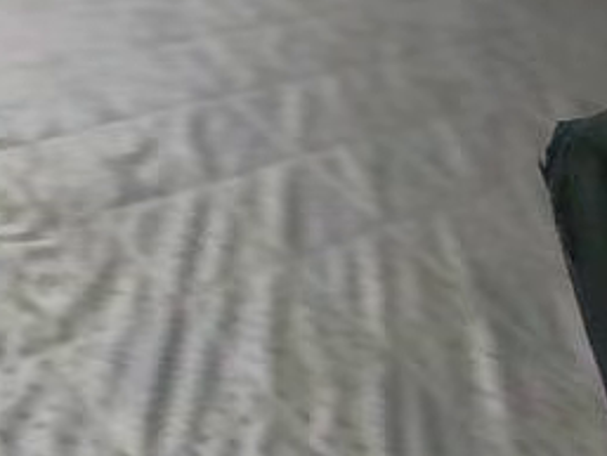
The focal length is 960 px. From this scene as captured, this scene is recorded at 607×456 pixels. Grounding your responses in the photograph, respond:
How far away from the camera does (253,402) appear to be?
1.918 ft

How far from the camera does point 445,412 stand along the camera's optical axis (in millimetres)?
625

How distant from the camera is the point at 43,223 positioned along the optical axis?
649mm

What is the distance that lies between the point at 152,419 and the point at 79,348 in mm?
64

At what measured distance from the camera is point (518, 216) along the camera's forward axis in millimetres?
808

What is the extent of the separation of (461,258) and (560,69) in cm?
37.4

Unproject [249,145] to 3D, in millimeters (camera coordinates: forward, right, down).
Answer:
(784, -45, -67)

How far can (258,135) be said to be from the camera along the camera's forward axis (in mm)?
797

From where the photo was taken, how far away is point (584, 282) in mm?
104

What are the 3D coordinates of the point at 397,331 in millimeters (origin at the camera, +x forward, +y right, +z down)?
(665, 59, 66)

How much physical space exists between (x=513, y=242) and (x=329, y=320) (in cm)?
19.4

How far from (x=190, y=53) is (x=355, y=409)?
1.318 feet

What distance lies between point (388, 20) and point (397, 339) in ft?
1.54

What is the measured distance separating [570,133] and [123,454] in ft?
1.52

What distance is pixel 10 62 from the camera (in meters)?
0.79

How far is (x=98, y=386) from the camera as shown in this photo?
0.56 m

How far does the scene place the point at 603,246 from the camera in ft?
0.32

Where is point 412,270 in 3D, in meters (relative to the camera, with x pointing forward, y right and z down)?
(0.719, 0.075, 0.028)
